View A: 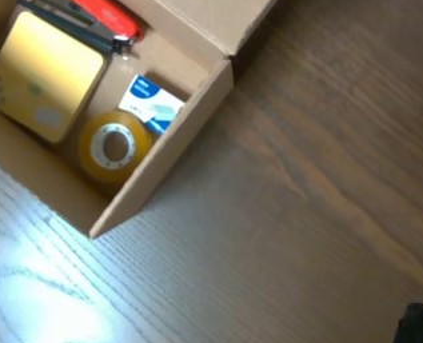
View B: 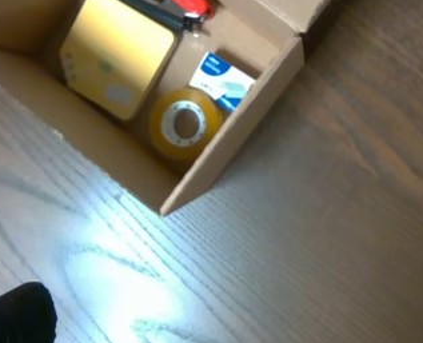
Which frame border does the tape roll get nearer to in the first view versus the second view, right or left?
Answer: left
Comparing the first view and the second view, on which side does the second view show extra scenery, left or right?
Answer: left
